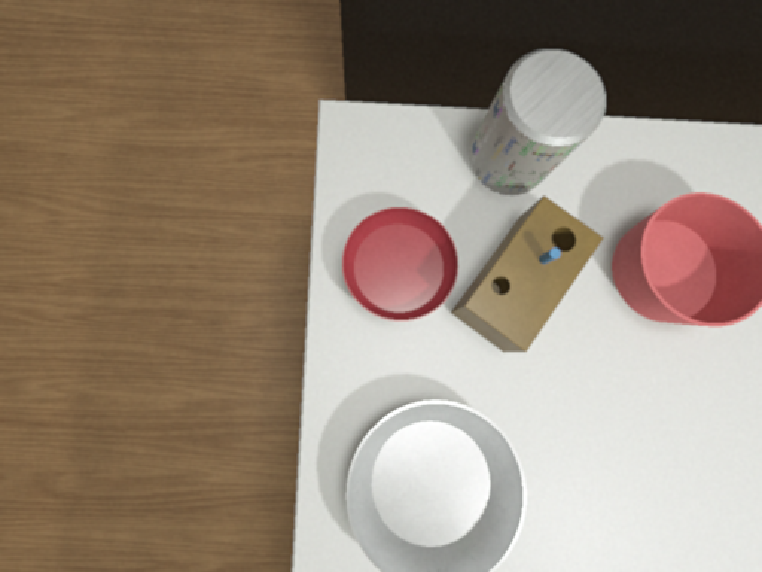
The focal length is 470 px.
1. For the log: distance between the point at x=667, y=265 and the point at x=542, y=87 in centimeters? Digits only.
21.0
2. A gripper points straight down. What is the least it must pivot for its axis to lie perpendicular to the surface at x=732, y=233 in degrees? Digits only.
83
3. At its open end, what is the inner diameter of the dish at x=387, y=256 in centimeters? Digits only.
9.6
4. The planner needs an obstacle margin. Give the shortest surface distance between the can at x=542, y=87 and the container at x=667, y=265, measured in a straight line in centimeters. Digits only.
8.2
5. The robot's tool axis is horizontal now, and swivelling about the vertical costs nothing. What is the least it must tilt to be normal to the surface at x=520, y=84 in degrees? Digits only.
89
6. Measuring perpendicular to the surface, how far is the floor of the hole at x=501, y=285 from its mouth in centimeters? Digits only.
3.0
